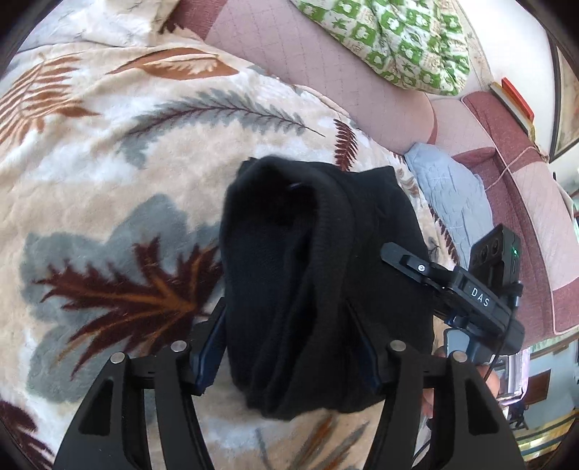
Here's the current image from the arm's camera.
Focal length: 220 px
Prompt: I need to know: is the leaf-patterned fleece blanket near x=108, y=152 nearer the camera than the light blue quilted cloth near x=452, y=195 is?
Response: Yes.

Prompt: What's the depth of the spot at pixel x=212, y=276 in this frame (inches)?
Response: About 5.1 in.

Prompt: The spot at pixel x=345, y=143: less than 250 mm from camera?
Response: No.

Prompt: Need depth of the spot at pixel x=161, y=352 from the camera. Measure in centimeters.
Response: About 6.6 cm.

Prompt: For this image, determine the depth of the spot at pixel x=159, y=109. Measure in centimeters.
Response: About 14.0 cm.

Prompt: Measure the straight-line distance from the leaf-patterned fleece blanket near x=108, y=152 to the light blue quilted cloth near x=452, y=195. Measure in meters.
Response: About 0.620 m.

